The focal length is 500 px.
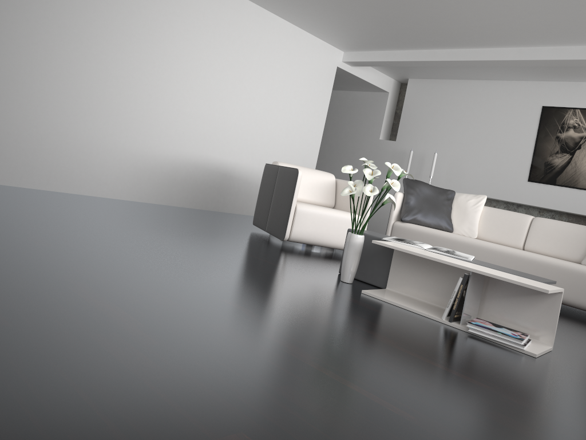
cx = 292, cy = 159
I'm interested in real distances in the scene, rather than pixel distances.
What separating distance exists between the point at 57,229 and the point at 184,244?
2.52 feet

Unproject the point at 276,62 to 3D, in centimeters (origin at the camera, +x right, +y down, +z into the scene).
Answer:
(-21, -122, 634)

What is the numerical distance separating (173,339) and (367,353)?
72 centimetres

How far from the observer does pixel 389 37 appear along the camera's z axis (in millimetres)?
6158

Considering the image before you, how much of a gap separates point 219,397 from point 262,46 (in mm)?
5269

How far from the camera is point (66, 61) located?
178 inches

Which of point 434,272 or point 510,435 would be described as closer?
point 510,435

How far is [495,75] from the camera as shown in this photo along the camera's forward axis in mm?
6799

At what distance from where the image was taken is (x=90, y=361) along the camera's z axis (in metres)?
1.30

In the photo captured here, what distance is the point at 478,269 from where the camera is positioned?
8.45 ft

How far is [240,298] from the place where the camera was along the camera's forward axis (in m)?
2.24

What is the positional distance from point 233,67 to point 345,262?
3357 mm

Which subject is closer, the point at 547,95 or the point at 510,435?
the point at 510,435

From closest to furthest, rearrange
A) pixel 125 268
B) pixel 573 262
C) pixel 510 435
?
pixel 510 435
pixel 125 268
pixel 573 262

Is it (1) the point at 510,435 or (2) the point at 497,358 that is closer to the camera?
(1) the point at 510,435

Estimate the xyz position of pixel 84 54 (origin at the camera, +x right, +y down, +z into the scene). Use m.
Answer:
(-1.91, -0.97, 4.63)

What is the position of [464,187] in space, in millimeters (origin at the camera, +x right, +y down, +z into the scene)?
(2414, 387, 7073)

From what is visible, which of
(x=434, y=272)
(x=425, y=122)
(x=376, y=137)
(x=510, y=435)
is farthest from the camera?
(x=376, y=137)

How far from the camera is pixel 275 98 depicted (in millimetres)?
6411

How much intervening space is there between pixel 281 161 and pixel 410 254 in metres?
3.68

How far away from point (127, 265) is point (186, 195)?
324cm

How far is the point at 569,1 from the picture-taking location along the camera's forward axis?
13.8 ft

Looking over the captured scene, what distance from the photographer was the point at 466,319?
8.63 ft
